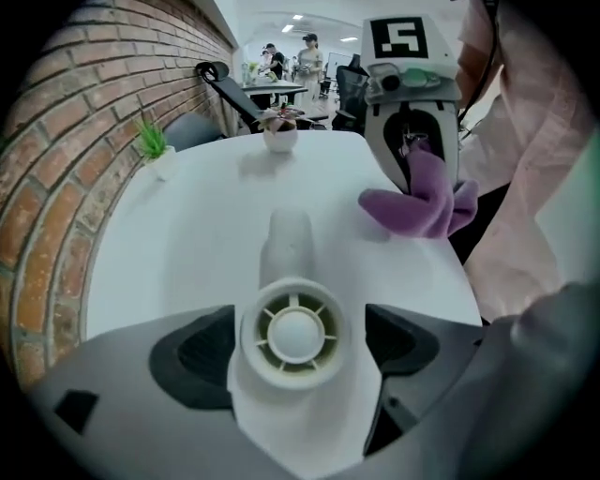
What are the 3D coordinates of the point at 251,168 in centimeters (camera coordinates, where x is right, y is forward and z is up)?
(-8.1, 20.8, 11.4)

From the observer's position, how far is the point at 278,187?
18.9cm

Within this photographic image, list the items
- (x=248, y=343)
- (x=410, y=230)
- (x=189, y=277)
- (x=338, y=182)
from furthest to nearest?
(x=338, y=182), (x=189, y=277), (x=410, y=230), (x=248, y=343)

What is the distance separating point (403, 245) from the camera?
161 millimetres

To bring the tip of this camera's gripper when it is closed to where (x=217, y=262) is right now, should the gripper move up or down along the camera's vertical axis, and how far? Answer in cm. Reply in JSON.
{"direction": "up", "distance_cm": 2.7}

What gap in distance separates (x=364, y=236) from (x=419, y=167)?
9.5 cm

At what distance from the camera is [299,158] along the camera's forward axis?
0.229 metres

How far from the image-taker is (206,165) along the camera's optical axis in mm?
210

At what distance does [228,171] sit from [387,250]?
10.34 inches

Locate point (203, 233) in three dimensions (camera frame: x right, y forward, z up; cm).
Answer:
(-11.5, 14.6, 0.5)

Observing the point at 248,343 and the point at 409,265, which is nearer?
the point at 248,343

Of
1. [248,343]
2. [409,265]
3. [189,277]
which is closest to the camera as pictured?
[248,343]

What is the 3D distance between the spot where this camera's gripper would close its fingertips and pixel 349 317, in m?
0.043

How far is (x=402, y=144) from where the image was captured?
0.387 feet

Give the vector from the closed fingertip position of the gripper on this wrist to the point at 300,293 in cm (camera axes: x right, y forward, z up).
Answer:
(-0.8, -2.2, 1.7)

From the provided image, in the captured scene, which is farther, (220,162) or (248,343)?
(220,162)

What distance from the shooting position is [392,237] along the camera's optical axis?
16.5 centimetres

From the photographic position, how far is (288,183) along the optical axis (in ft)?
0.642

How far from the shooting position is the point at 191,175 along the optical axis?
19.5 centimetres

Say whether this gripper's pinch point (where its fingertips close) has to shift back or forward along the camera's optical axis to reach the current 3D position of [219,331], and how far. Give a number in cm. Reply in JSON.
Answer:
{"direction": "back", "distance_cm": 5.3}

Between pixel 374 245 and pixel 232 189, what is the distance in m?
0.204

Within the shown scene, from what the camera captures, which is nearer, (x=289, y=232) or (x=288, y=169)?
(x=289, y=232)

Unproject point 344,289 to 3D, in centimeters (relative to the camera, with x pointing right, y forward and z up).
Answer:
(4.3, 13.0, -5.1)

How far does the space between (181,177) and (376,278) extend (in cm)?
33.6

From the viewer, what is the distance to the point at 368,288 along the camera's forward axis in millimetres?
132

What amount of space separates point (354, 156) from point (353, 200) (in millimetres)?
134

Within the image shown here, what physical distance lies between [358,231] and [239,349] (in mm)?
176
